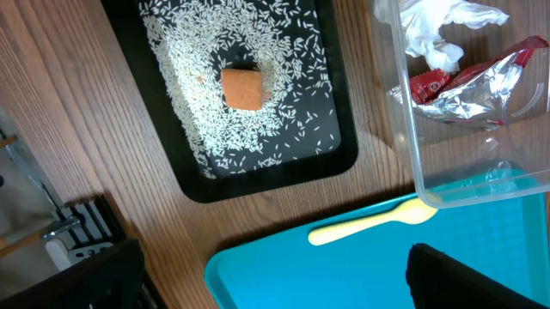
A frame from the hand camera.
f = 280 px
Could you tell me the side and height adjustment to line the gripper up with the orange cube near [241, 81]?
left 0.032m, up 0.018m
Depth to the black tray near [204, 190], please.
approximately 0.315m
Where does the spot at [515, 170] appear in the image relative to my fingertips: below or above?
above
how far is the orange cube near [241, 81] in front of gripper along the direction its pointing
approximately 0.197m
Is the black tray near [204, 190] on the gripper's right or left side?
left
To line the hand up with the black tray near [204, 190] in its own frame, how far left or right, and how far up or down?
left 0.080m, down 0.102m
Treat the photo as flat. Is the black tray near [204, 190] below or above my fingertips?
above
